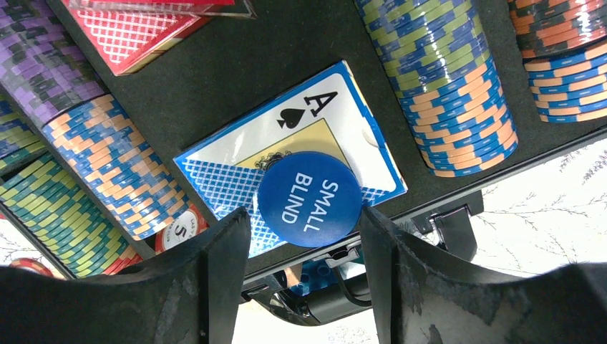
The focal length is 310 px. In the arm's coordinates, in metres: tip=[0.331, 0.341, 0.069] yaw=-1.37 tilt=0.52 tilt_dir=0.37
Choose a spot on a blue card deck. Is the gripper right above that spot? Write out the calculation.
Blue card deck: at (322, 118)
Going straight down, the gripper lands at: (304, 213)
Error right in the picture ≈ 0.008 m
Error up in the picture ≈ 0.045 m
Picture right, in the arm's axes = (cos(yaw), sin(yaw)) = (cos(-1.37), sin(-1.37)) = (0.199, -0.980)
Picture up, in the arm's axes = (-sin(yaw), cos(yaw)) = (0.980, 0.199)
Move = error right × picture right + error up × picture up = 0.008 × (0.199, -0.980) + 0.045 × (0.980, 0.199) = (0.046, 0.001) m
New position = tip + move = (0.331, 0.341) + (0.046, 0.001) = (0.377, 0.342) m
Distance to move = √(0.046² + 0.001²) = 0.046 m
Lined up (within 0.02 m)? 0.046 ≥ 0.02, so no
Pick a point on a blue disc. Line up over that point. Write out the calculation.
Blue disc: at (309, 198)
Going straight down, the gripper lands at: (304, 213)
Error right in the picture ≈ 0.003 m
Error up in the picture ≈ 0.012 m
Picture right, in the arm's axes = (cos(yaw), sin(yaw)) = (cos(-1.37), sin(-1.37)) = (0.199, -0.980)
Picture up, in the arm's axes = (-sin(yaw), cos(yaw)) = (0.980, 0.199)
Move = error right × picture right + error up × picture up = 0.003 × (0.199, -0.980) + 0.012 × (0.980, 0.199) = (0.012, -0.001) m
New position = tip + move = (0.331, 0.341) + (0.012, -0.001) = (0.343, 0.340) m
Distance to move = √(0.012² + (-0.001)²) = 0.012 m
Lined up before the move (within 0.02 m)? 0.012 < 0.02, so yes
